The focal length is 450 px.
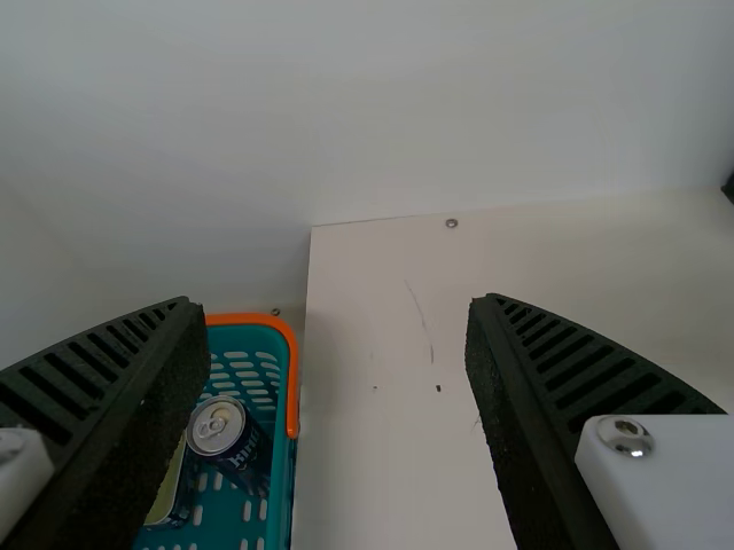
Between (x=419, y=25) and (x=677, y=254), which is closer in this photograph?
(x=419, y=25)

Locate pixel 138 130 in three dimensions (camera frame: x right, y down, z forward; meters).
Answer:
(-0.231, -0.139, 0.448)

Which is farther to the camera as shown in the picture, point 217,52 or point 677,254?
point 677,254

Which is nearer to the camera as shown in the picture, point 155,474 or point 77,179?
point 155,474

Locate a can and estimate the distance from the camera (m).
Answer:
[224,433], 0.391 m

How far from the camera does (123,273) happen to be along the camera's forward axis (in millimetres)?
609

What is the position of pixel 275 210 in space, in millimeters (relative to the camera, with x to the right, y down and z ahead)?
(-108, -68, 531)

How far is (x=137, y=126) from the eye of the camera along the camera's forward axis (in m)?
0.45

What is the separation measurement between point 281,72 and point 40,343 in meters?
0.42

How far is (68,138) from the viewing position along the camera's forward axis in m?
0.45

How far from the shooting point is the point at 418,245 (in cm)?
51.2

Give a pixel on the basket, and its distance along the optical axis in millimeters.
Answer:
(287,356), 377 millimeters

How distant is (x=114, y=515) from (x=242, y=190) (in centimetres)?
46.6

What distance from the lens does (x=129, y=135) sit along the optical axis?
453 millimetres

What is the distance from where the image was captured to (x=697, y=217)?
1.603 feet

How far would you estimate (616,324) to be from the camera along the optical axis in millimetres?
422

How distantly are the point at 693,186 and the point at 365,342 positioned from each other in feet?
1.38

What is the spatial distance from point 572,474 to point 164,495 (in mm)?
505

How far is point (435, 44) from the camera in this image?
39.1 centimetres
